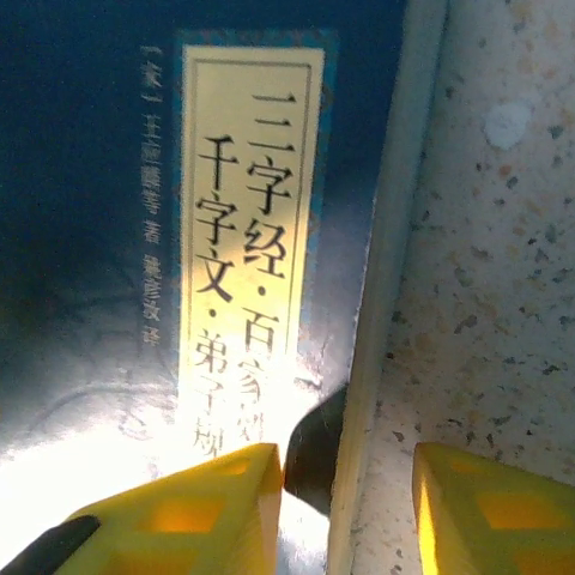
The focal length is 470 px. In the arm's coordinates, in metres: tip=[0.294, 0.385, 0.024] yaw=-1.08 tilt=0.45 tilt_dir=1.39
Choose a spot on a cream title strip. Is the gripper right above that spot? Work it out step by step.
Cream title strip: at (248, 216)
Going straight down, the gripper lands at: (357, 450)
Gap right in the image ≈ -0.019 m
Gap up in the image ≈ 0.049 m
Image right, in the arm's axes = (cos(yaw), sin(yaw)) = (cos(-1.08), sin(-1.08)) = (0.471, -0.882)
Image up, in the arm's axes = (-sin(yaw), cos(yaw)) = (0.882, 0.471)
Move = gap right × image right + gap up × image up = -0.019 × (0.471, -0.882) + 0.049 × (0.882, 0.471) = (0.034, 0.040) m
New position = tip + move = (0.294, 0.385) + (0.034, 0.040) = (0.328, 0.425) m
Distance to move = √(0.034² + 0.040²) = 0.052 m
Lined up (within 0.02 m)? 0.052 ≥ 0.02, so no
